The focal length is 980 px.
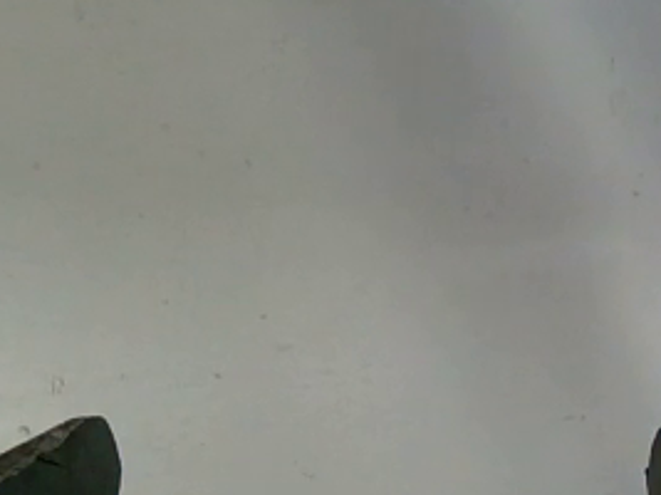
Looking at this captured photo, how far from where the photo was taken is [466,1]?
1.959 feet

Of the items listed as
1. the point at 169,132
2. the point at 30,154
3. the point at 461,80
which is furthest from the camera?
the point at 461,80

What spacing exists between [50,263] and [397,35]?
10.18 inches

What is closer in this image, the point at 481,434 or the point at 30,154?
the point at 30,154

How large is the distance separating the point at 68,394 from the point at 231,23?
7.72 inches

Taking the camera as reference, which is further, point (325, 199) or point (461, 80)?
point (461, 80)

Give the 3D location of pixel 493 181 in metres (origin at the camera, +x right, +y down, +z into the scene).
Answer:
(0.094, -0.037, 0.553)

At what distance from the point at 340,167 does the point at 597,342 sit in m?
0.210

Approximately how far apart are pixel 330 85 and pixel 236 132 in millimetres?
74

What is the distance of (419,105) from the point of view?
53.0 centimetres

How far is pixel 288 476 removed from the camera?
1.263 feet

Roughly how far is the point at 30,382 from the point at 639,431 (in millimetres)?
382

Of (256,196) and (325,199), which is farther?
(325,199)

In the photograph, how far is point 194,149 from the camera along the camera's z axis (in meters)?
0.412

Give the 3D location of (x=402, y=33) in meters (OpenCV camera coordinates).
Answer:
(0.040, -0.116, 0.540)

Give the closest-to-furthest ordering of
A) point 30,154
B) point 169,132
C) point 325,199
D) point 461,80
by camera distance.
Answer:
point 30,154, point 169,132, point 325,199, point 461,80

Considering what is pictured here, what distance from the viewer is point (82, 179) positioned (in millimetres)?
371

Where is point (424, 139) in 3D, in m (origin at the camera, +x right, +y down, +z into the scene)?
(0.051, -0.057, 0.523)

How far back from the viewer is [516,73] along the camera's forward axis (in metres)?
0.610

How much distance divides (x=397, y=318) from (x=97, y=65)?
0.173 m

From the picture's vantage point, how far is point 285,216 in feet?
1.423

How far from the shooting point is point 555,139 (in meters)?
0.618

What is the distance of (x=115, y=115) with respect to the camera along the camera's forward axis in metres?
0.391
